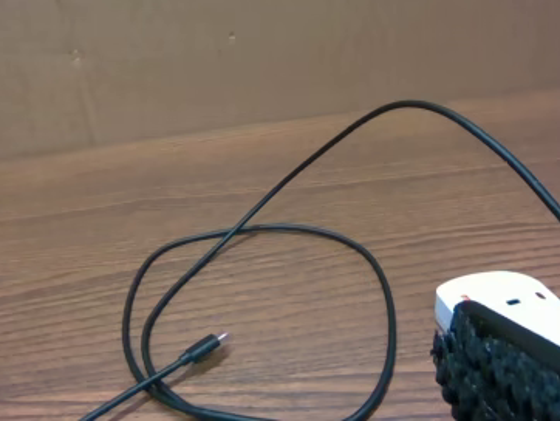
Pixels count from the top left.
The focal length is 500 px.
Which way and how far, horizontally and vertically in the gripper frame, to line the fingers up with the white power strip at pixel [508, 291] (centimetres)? The gripper should go 17.9 cm to the right and 13.4 cm down.
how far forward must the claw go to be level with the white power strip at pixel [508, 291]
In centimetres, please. It's 16.1 cm.
